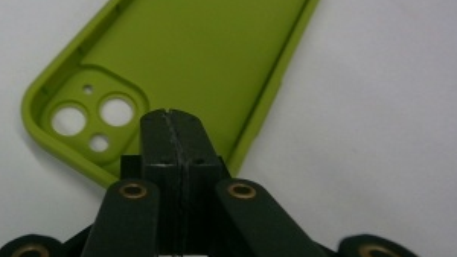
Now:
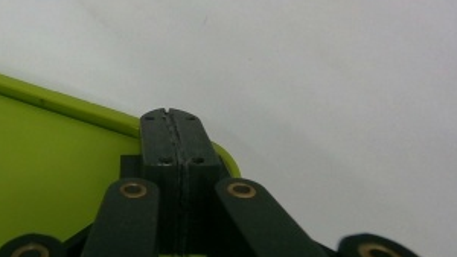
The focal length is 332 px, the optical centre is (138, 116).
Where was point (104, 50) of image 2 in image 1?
[415, 38]
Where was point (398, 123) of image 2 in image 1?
out of view
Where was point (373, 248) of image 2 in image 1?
on the gripper
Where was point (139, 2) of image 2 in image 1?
[432, 3]
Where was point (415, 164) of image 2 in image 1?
out of view
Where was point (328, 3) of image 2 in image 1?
out of view
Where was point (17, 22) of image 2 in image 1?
[340, 8]
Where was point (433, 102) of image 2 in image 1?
out of view
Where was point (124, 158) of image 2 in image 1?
on the gripper
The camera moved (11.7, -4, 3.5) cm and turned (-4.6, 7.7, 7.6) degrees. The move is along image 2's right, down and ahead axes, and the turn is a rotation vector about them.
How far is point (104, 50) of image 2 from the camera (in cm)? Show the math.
In image 1: (415, 38)
Lens distortion: small
Without the rotation = (415, 38) rotated by (4.6, -7.7, -7.6) degrees = (339, -13)
Disparity in x = 339 - 104 = 235 px
Pixels from centre = 339 - 138 = 201 px
Depth = (focal length * move right - pixels from centre * move ahead) / disparity = (332 * 11.7 - 201 * 3.5) / 235 = (3884.4 - 703.5) / 235 = 3180.9 / 235 = 13.5 cm
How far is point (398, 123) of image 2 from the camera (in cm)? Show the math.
In image 1: out of view, so can't triangulate
Depth by eye ≈ 14.2 cm
